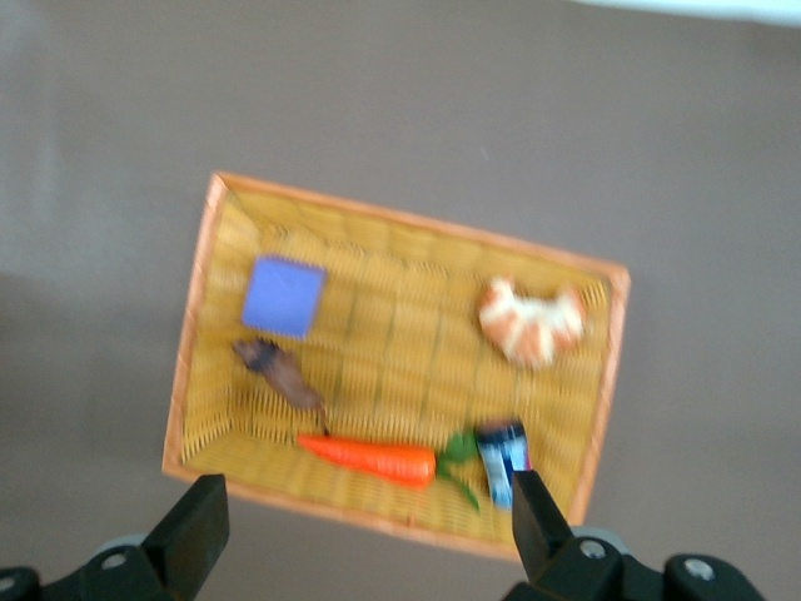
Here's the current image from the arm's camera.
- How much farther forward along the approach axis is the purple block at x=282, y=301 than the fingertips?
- 27.9 centimeters.
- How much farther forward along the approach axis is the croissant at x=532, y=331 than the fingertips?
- 28.9 centimeters.
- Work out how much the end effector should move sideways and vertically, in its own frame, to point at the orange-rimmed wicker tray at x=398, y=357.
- 0.9 centimeters right / 3.6 centimeters down.
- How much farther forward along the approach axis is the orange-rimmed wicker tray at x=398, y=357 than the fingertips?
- 33.7 centimeters.
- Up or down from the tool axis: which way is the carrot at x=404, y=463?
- Down.
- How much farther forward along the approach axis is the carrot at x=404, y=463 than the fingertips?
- 29.8 centimeters.
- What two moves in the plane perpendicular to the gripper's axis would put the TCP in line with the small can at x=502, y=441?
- 10.8 centimeters right / 10.7 centimeters down.
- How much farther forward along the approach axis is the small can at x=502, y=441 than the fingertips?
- 28.7 centimeters.
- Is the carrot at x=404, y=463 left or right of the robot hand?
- Right.
